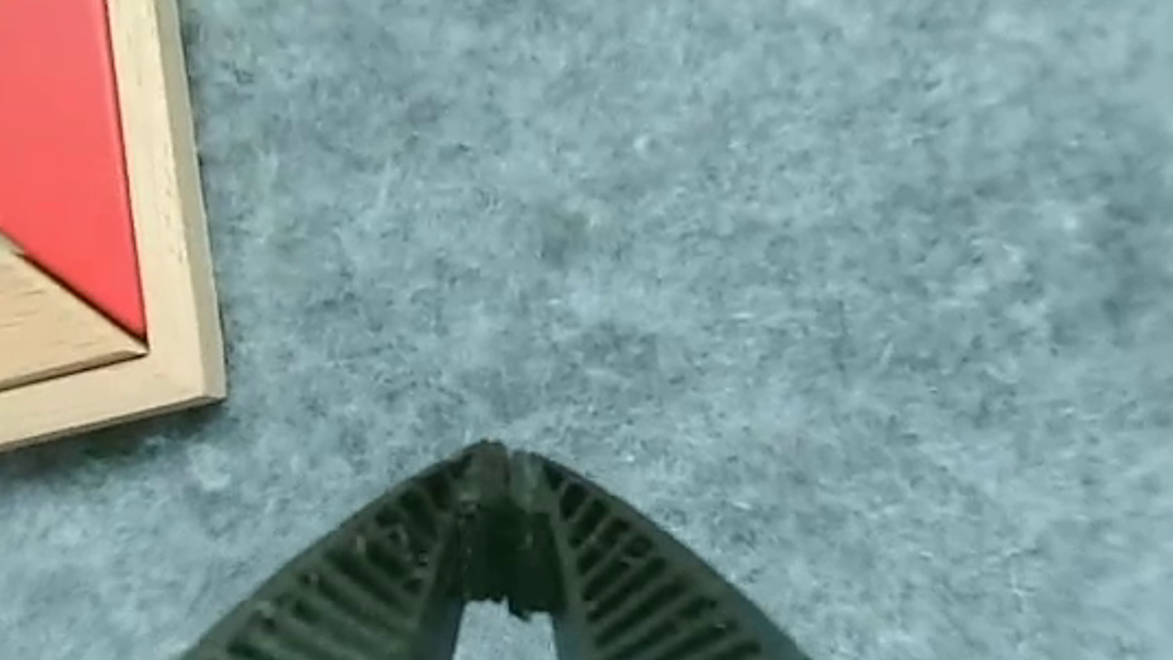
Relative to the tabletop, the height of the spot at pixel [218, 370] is 0 centimetres.
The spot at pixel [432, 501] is 5 centimetres above the tabletop.
